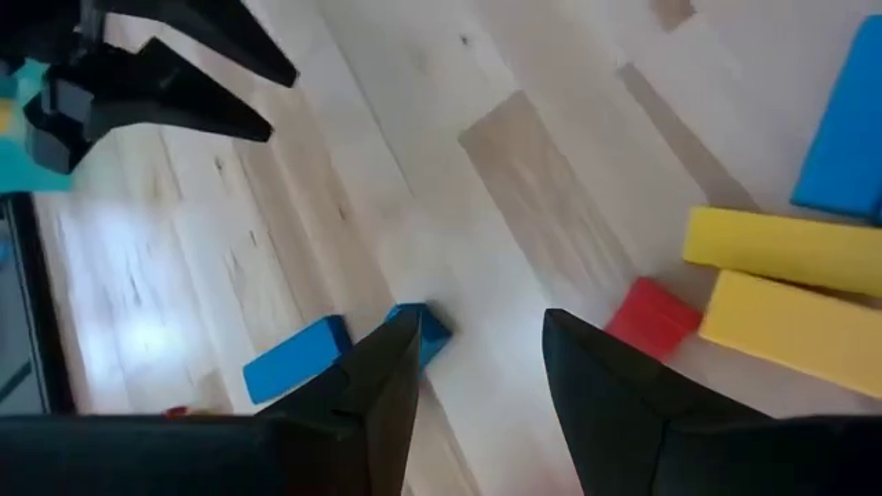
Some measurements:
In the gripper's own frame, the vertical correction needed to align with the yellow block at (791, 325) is 2.6 cm down.
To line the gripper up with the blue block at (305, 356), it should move 10.4 cm to the left and 11.1 cm down.
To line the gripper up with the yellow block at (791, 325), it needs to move 11.8 cm to the right.
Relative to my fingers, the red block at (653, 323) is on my right.
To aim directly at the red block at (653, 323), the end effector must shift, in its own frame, down.
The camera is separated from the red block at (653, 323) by 19.6 cm.
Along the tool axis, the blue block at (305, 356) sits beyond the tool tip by 15.8 cm.
